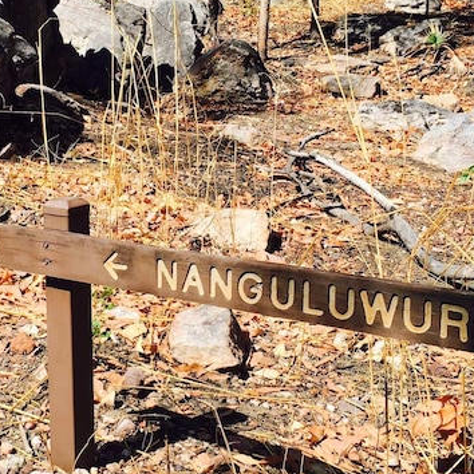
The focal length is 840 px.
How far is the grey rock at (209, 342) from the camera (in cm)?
340.4
